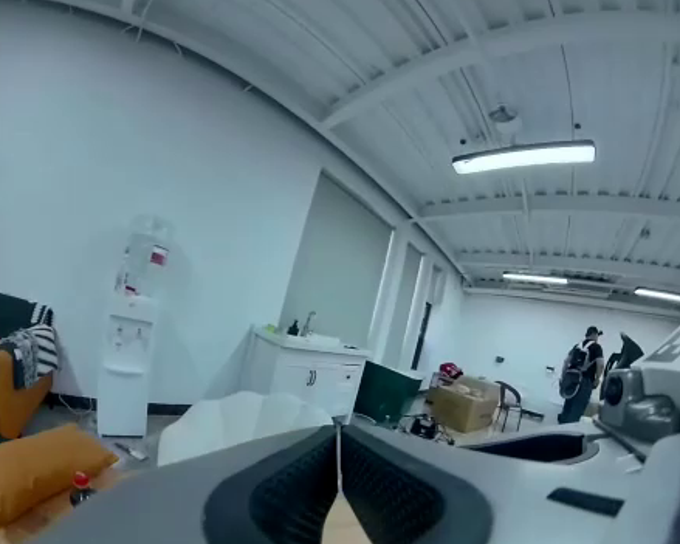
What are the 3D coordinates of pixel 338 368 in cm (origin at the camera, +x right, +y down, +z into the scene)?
(-1.1, 78.6, 180.8)

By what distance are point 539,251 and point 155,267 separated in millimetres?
4853

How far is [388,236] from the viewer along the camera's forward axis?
10.723 feet

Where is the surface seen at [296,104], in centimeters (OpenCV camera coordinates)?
(-35.7, -145.1, 184.3)

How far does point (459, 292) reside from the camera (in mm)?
4574

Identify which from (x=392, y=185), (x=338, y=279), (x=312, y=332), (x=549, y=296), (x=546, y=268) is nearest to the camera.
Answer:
(x=312, y=332)

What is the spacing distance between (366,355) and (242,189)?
1.76 m

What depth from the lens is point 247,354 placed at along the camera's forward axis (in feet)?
5.65

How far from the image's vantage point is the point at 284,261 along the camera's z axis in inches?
78.88

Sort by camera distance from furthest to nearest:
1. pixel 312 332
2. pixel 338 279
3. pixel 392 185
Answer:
pixel 392 185 → pixel 338 279 → pixel 312 332

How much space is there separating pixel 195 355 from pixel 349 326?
172.7 centimetres

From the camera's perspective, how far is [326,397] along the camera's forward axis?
171.5 centimetres

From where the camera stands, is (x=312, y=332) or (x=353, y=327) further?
(x=353, y=327)

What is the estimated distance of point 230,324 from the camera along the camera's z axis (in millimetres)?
1650

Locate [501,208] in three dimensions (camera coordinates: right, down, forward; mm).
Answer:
(1880, -807, 2479)

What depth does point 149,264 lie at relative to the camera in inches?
43.17

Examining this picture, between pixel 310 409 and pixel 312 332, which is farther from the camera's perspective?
pixel 312 332

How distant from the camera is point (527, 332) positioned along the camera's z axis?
3794 mm

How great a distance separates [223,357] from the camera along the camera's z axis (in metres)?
1.60

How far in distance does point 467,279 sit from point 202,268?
477.0 centimetres

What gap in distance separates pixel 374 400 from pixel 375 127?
273.2 centimetres

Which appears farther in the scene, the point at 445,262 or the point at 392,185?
the point at 445,262

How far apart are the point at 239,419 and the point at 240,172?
1727 mm
